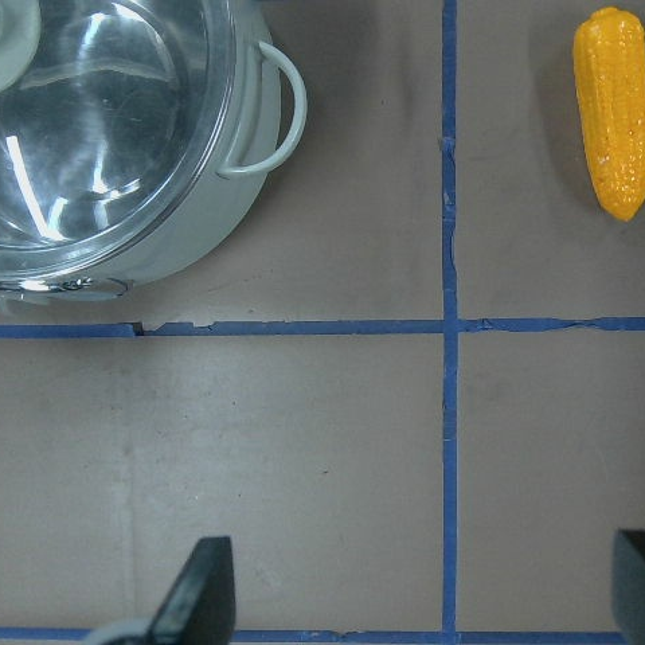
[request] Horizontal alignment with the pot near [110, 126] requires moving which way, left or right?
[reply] Left
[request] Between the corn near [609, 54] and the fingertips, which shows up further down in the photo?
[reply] The fingertips
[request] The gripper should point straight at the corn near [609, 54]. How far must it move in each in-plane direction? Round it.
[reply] Right 14 cm and up 21 cm
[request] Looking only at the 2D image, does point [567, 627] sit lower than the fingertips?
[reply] Yes
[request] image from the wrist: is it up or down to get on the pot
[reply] Up
